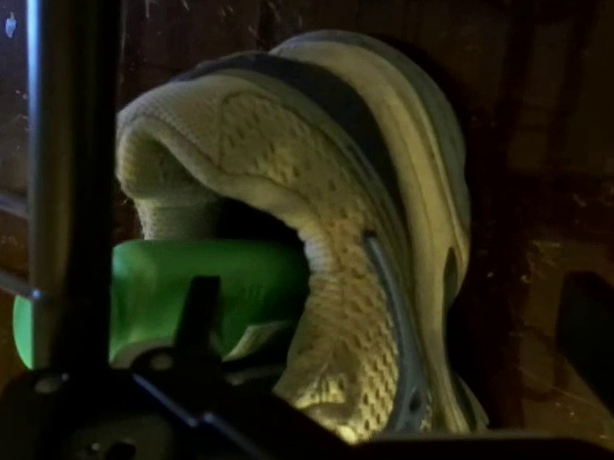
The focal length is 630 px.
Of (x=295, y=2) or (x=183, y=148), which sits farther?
(x=295, y=2)

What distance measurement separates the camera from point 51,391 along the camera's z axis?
0.103 meters

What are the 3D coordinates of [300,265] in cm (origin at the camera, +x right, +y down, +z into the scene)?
(-0.2, 1.1, 19.3)

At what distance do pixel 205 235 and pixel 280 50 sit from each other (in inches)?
2.92

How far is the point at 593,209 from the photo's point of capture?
0.205m

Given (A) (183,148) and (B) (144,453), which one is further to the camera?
(A) (183,148)

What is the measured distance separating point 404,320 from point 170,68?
172 mm

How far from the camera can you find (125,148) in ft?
0.579

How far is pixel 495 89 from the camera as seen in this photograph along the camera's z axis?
0.700ft

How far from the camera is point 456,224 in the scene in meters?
0.214

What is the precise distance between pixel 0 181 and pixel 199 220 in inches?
9.47

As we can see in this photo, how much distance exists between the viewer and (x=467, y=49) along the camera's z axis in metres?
0.216

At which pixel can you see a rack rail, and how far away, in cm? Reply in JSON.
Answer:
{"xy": [72, 120], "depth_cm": 10.5}

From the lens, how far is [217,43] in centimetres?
27.1

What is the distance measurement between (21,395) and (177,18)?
0.217 m

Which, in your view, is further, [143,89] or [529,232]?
[143,89]

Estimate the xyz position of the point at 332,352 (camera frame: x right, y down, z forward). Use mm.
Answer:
(7, 33, 168)

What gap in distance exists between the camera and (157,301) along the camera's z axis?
0.514 feet
